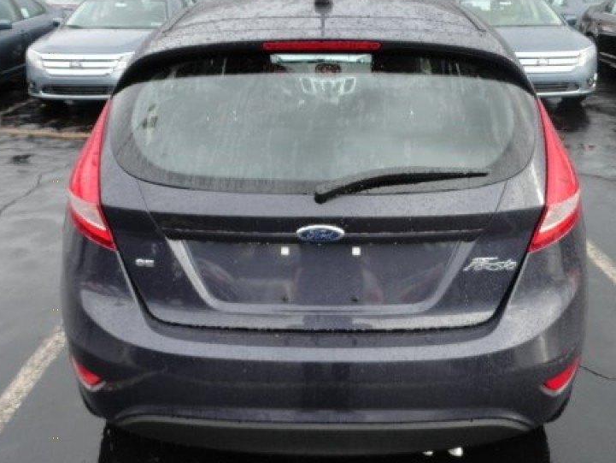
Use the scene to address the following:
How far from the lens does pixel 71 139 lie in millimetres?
8195

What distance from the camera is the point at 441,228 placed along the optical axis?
214 cm

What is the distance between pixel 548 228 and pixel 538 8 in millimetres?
9240

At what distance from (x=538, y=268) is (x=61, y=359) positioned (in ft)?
7.97

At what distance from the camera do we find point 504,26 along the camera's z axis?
10.1 metres

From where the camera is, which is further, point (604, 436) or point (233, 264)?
point (604, 436)

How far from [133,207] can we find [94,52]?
761cm

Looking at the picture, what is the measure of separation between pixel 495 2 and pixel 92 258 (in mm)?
9732

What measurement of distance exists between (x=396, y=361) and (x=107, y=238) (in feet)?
3.31

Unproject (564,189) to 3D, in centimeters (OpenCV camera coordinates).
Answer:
(86, -14, 232)

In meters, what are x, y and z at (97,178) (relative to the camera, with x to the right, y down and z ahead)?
(-0.71, -0.18, 2.34)

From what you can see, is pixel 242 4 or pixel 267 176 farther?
pixel 242 4

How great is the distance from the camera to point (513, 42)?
923 cm

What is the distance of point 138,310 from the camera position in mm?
2236

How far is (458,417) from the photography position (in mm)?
2173

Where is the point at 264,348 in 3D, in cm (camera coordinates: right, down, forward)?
(-13, 36, 214)

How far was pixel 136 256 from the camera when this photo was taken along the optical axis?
7.33ft

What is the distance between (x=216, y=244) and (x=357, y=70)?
787 mm

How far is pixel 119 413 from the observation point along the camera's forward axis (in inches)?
90.7

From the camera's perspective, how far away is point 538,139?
237cm

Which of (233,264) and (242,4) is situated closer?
(233,264)
